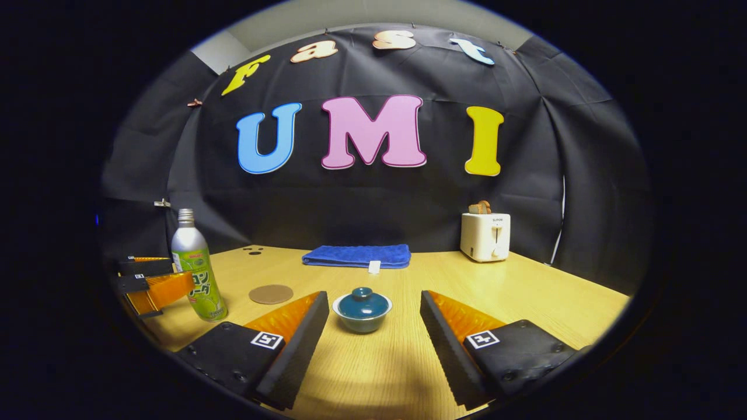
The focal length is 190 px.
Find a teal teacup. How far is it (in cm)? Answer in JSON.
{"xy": [362, 308], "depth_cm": 21.2}
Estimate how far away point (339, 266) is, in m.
0.561
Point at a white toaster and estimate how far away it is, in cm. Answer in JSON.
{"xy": [485, 235], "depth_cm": 49.3}
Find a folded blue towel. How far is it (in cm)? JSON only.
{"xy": [356, 255], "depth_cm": 61.4}
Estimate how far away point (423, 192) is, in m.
0.660
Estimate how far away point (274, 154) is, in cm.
63.2
